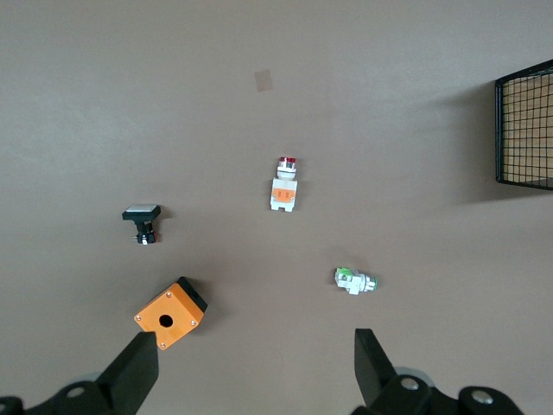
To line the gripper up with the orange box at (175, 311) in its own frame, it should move 0.15 metres to the left and 0.12 metres down.
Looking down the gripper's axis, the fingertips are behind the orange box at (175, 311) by 0.34 metres.
